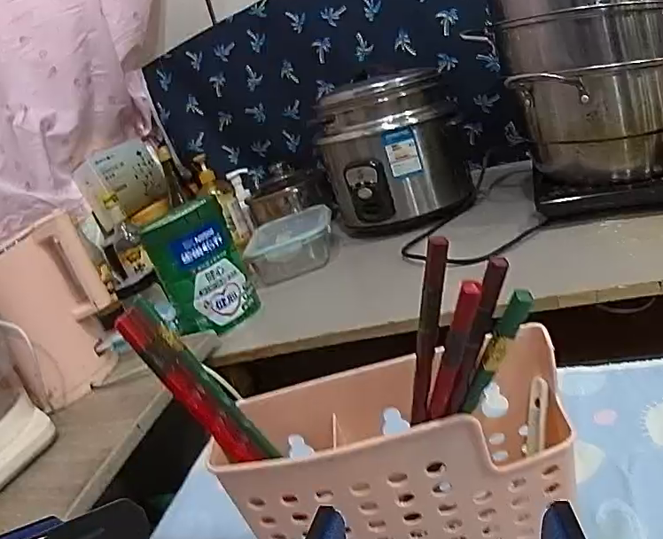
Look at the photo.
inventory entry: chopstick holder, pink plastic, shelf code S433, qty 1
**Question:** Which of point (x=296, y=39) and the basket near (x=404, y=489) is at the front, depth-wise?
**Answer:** It looks like the basket near (x=404, y=489) is nearer.

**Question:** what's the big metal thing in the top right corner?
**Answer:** a stacked steamer pot

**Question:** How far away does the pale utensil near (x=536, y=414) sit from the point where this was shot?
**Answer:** 28.9 centimetres, roughly.

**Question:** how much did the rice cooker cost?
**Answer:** can't tell from the photo, since no readable price is shown.

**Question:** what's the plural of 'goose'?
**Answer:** the plural of 'goose' is 'geese'.

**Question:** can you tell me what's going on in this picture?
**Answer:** a pink plastic holder with red, dark and green chopsticks stands in front of a kitchen counter with a rice cooker, a steamer pot, bottles and other kitchen things.

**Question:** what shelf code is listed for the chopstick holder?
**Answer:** S433

